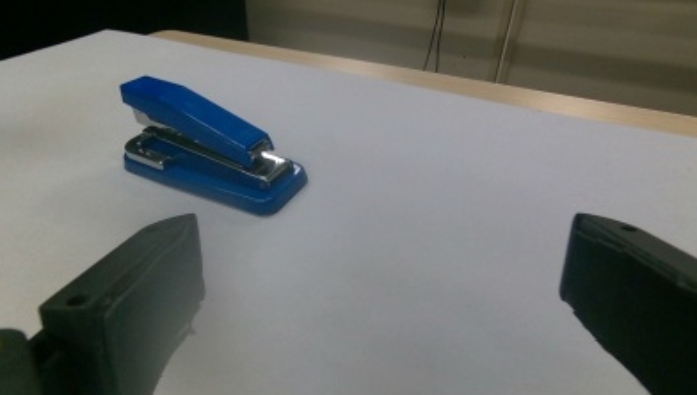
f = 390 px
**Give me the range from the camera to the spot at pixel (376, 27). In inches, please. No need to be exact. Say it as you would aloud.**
fifty-six inches

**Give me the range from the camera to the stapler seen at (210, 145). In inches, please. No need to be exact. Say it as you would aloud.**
nine inches

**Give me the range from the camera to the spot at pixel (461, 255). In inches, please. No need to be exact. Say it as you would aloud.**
eight inches

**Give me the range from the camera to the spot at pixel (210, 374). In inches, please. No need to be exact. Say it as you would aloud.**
six inches

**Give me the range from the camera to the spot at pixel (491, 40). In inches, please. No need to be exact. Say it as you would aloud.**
fifty-two inches

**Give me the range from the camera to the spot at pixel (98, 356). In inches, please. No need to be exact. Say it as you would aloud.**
two inches

